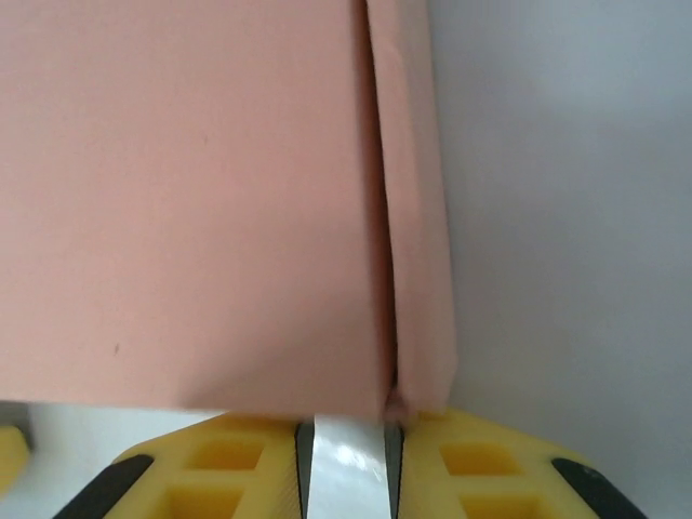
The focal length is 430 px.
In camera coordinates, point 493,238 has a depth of 10 cm.
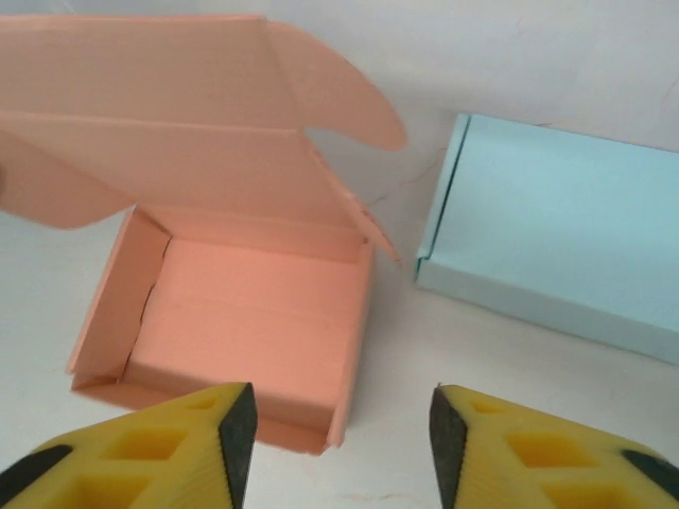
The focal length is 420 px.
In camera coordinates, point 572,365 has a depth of 23 cm.
